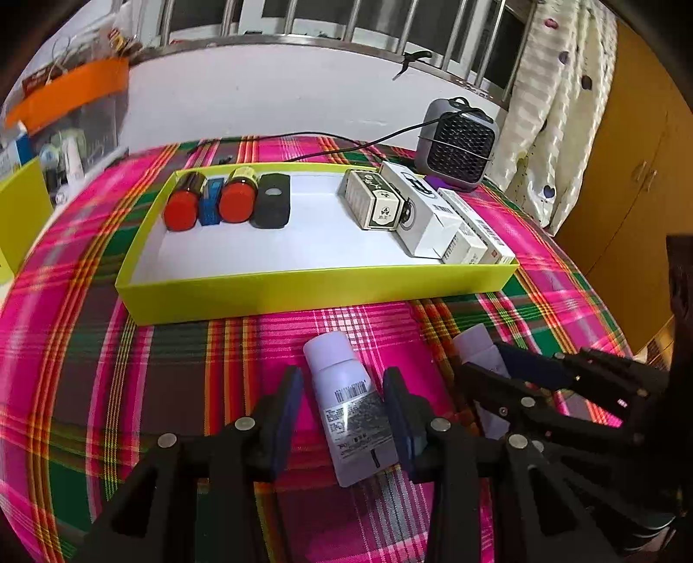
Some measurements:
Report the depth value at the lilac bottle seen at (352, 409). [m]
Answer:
0.107
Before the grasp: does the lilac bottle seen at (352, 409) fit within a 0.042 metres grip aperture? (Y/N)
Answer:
Y
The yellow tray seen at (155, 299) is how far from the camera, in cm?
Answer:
11.3
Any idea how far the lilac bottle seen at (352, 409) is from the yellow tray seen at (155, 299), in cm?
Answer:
11.2
